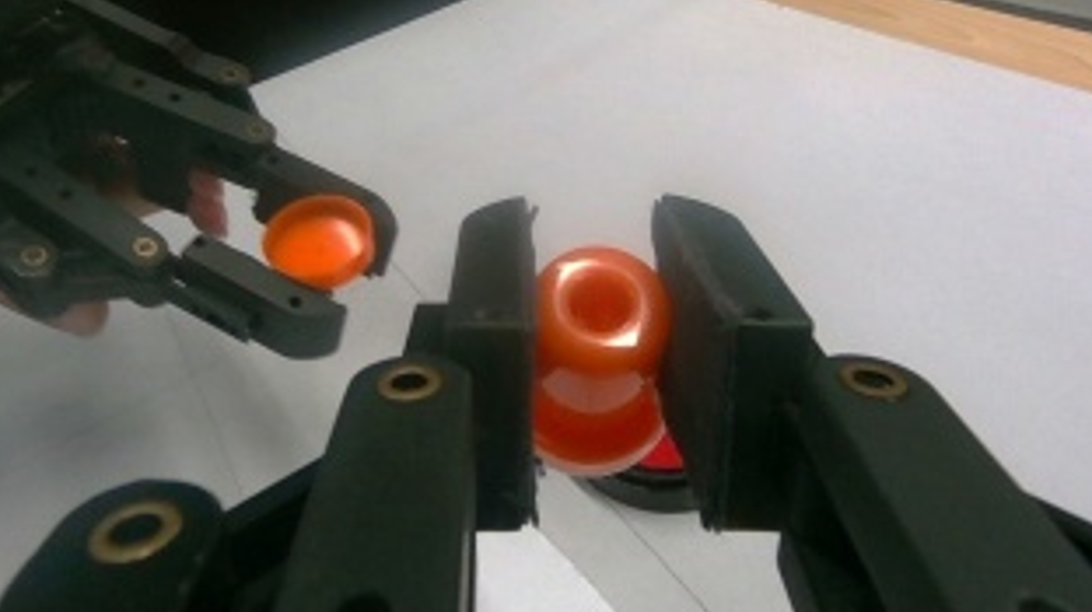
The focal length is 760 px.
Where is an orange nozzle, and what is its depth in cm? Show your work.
Pixel: (320, 229)
Endpoints: (264, 243), (372, 243)
Size in pixels = 372 - 264 = 108 px
True size ~ 2.7 cm
Depth = focal length * true size / size in pixels = 760 * 2.7 / 108 = 19.0 cm
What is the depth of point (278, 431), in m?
0.271
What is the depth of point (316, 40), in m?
0.576
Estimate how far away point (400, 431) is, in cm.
6.2
